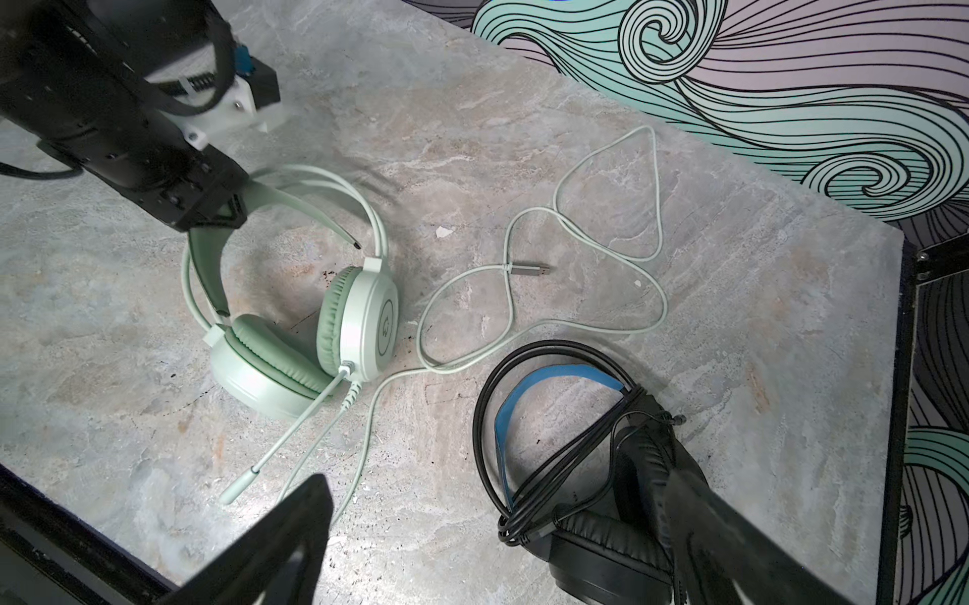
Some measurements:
If each object's y is its pixel distance from the top edge of the image, which is nearer zero, the ear cup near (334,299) or the black headset?
the ear cup
If the photo is cropped starting at the upper edge, would the ear cup be removed before the black headset?
yes
Looking from the camera, should the label 'the ear cup is on the right of the black headset' be rejected?
yes
If the robot grabbed at the view's centre and missed the ear cup, which way should the next attempt move, left or right?
left
